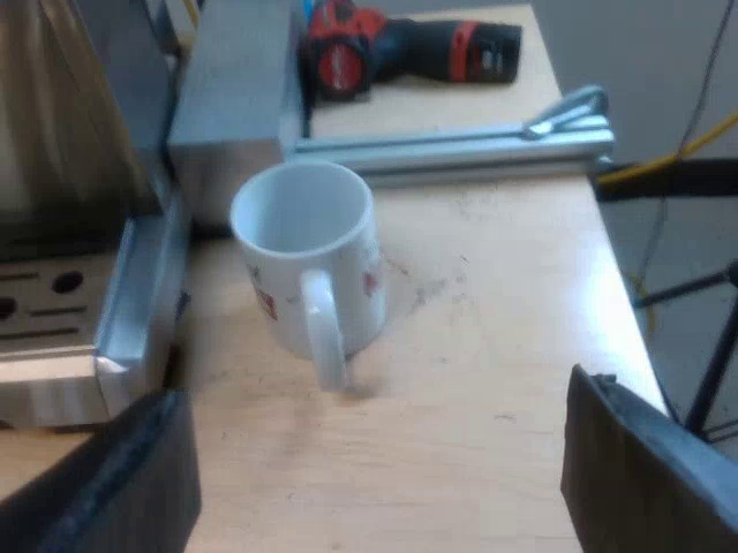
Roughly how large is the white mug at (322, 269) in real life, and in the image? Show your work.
Actual size ≈ 12.4 cm
Opposite edges: (283, 162), (353, 351)
Size in the image = √((353 - 283)² + (351 - 162)²) = 202 px
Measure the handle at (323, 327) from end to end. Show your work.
Actual size ≈ 6.9 cm
Opposite edges: (312, 269), (335, 389)
Size in the image = √((335 - 312)² + (389 - 269)²) = 122 px
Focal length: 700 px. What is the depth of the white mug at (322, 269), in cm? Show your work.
Depth = focal length × actual size / size in the image = 700 × 12.4 / 202 = 43.0 cm
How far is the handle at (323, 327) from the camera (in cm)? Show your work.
Depth = focal length × actual size / size in the image = 700 × 6.9 / 122 = 39.6 cm
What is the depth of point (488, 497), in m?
0.38
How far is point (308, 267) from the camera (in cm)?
38.1
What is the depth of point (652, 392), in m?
0.41
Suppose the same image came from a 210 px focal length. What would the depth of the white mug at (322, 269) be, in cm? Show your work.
Depth = focal length × actual size / size in the image = 210 × 12.4 / 202 = 12.9 cm
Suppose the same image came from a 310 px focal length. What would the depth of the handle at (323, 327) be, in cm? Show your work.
Depth = focal length × actual size / size in the image = 310 × 6.9 / 122 = 17.5 cm
